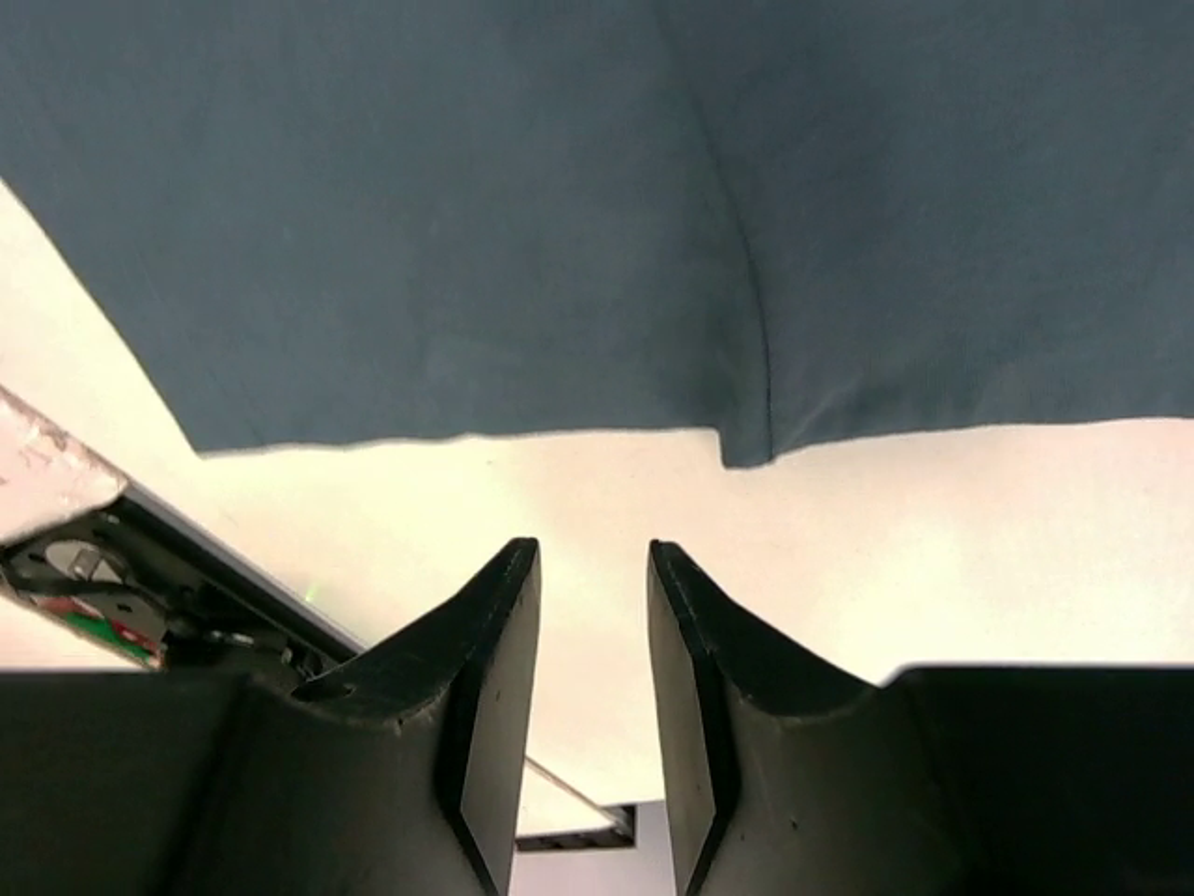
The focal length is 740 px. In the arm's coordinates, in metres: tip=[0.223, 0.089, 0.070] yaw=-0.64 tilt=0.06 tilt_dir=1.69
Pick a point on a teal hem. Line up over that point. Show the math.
Teal hem: pixel (469, 204)
Going straight down, the gripper lands at: (603, 342)
Gap right in the picture ≈ -0.031 m
Gap up in the picture ≈ 0.040 m
Picture right, in the arm's axes = (cos(yaw), sin(yaw)) = (cos(-0.64), sin(-0.64)) = (0.802, -0.597)
Picture up, in the arm's axes = (-sin(yaw), cos(yaw)) = (0.597, 0.802)
Move = gap right × picture right + gap up × picture up = -0.031 × (0.802, -0.597) + 0.040 × (0.597, 0.802) = (-0.001, 0.051) m
Target = tip + move = (0.223, 0.089) + (-0.001, 0.051) = (0.222, 0.140) m
Distance to move = √((-0.001)² + 0.051²) = 0.051 m
Already lined up (within 0.02 m)? 0.051 ≥ 0.02, so no
